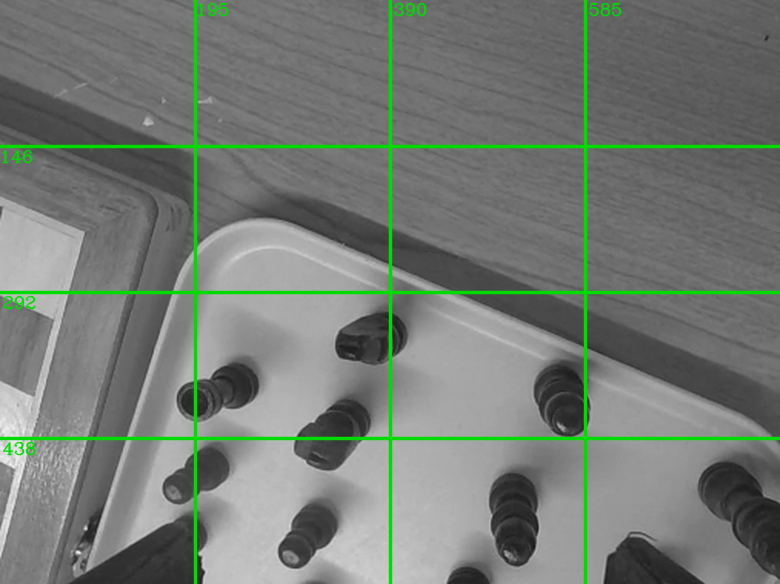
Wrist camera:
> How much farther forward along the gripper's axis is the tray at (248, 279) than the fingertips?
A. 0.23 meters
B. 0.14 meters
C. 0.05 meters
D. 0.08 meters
B.
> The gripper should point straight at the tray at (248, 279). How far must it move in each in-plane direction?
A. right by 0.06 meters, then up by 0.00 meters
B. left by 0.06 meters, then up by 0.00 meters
B.
